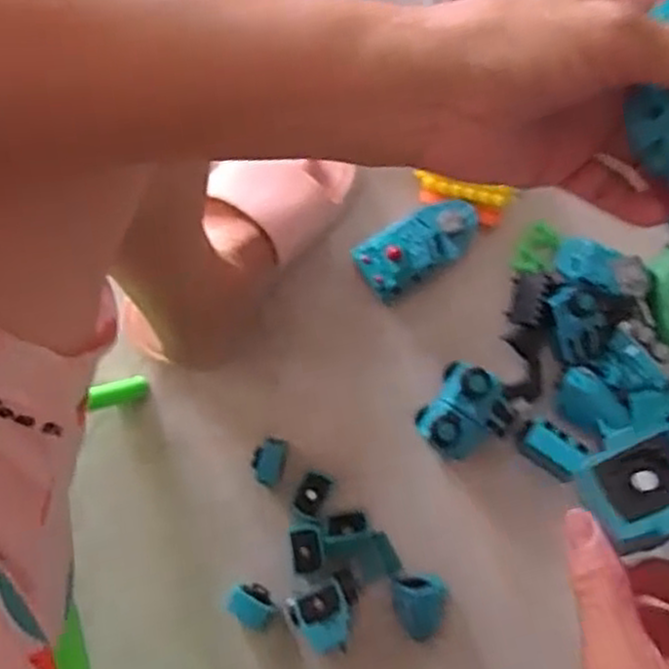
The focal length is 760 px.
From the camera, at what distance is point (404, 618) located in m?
0.616

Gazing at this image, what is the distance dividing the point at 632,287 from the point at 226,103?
1.551 feet

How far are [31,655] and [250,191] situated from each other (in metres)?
0.391

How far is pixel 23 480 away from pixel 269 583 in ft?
1.054

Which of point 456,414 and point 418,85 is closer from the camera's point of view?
point 418,85

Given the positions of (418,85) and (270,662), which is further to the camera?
(270,662)

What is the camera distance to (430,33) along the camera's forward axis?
223mm

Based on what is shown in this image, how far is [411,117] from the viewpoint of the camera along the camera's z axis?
232 mm

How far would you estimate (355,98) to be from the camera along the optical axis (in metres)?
0.231

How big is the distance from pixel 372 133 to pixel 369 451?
0.510 meters

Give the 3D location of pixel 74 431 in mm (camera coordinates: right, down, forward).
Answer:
(-132, 48, 406)

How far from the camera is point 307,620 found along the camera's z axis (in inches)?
24.13

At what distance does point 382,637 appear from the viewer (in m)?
0.655

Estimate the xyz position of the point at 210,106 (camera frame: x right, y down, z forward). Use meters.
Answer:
(-0.040, -0.073, 0.239)

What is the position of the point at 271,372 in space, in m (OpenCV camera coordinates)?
(-0.054, 0.031, 0.685)

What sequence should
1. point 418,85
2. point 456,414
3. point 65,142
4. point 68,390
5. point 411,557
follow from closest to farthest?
point 418,85
point 65,142
point 68,390
point 456,414
point 411,557

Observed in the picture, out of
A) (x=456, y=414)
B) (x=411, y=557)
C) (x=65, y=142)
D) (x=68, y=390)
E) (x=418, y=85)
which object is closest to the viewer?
(x=418, y=85)

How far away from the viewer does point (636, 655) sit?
9.70 inches

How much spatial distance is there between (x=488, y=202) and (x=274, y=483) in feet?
0.976

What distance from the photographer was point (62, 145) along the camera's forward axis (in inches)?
10.04

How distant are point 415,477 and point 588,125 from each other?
1.596 feet

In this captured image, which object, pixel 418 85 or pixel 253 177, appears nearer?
pixel 418 85

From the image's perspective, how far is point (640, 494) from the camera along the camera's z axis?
26.3 cm
